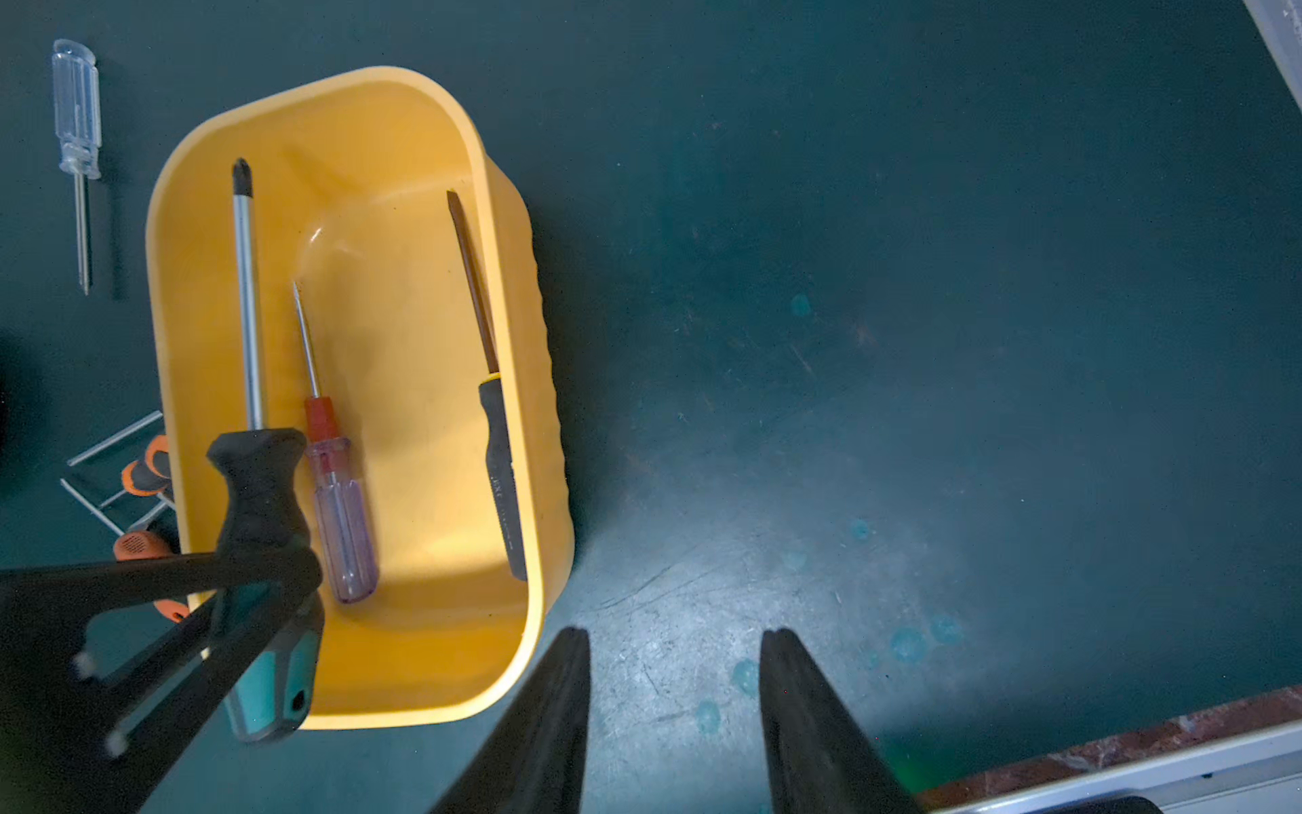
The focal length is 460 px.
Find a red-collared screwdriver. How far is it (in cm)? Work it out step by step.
Location: (341, 501)
Endpoints: (306, 320), (357, 600)
Apparent size = √((357 - 306)² + (600 - 320)²) = 285 px
True size ≈ 15.1 cm
Distance = focal length × true size / apparent size = 460 × 15.1 / 285 = 24.4 cm
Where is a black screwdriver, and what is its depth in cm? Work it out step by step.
Location: (499, 476)
Endpoints: (462, 206), (516, 578)
Apparent size = √((516 - 462)² + (578 - 206)²) = 376 px
True size ≈ 18.7 cm
Distance = focal length × true size / apparent size = 460 × 18.7 / 376 = 22.9 cm
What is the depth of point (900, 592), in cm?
21.9
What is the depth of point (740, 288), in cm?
23.3
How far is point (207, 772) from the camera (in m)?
0.278
